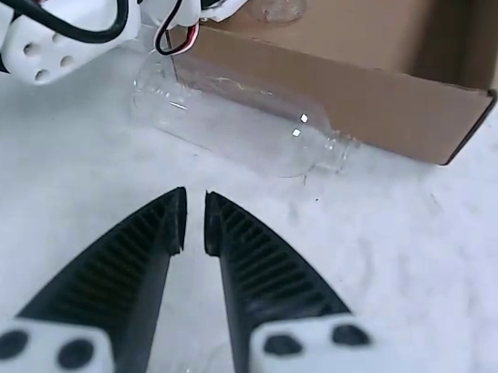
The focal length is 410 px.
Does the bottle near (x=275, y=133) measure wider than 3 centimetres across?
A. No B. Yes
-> B. Yes
